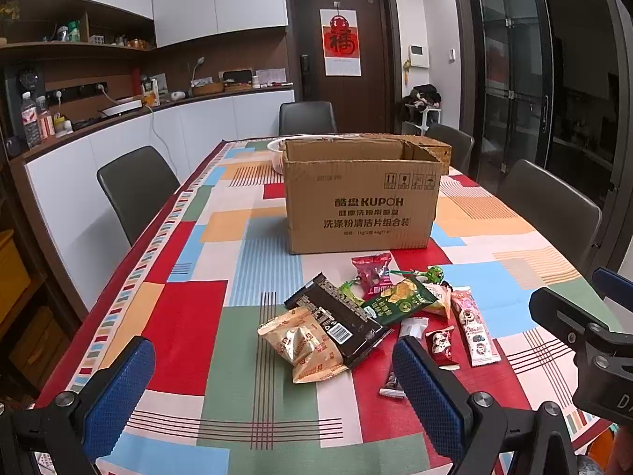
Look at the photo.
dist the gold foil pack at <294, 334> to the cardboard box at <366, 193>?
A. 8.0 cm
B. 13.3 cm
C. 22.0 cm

C. 22.0 cm

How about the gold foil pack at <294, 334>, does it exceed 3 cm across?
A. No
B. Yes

B. Yes

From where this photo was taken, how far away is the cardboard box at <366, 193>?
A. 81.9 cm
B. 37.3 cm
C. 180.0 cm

B. 37.3 cm

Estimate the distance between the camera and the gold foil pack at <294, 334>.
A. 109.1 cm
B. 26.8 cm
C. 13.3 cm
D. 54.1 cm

B. 26.8 cm

